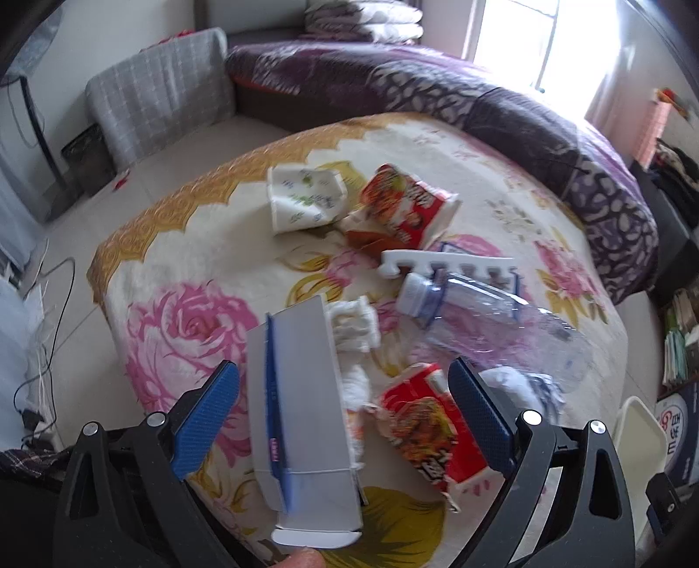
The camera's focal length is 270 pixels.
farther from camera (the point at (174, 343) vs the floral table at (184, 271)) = The floral table at (184, 271).
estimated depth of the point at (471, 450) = 0.119 meters.
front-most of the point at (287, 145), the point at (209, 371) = The point at (209, 371).
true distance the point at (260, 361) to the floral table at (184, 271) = 0.142 meters.
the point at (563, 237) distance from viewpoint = 0.302 meters.
